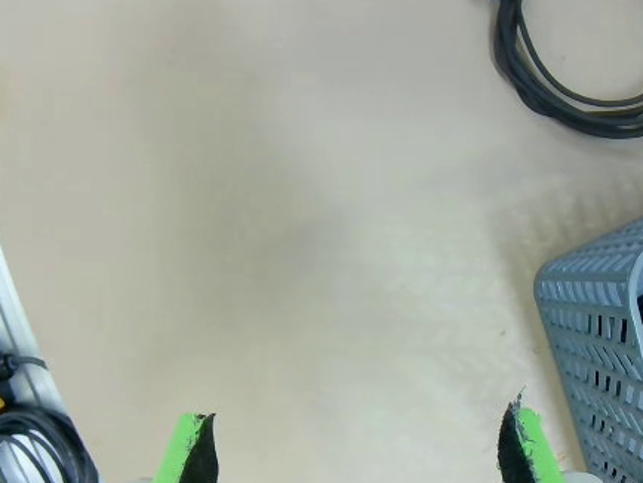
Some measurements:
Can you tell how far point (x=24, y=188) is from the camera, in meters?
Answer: 0.314 meters
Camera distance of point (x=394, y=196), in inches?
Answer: 12.6 inches
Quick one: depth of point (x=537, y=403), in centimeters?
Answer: 31.7 centimeters
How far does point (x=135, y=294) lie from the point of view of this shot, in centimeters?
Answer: 31.4 centimeters
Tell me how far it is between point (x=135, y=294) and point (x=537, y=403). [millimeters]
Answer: 264 millimeters
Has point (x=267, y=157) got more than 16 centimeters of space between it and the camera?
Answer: Yep
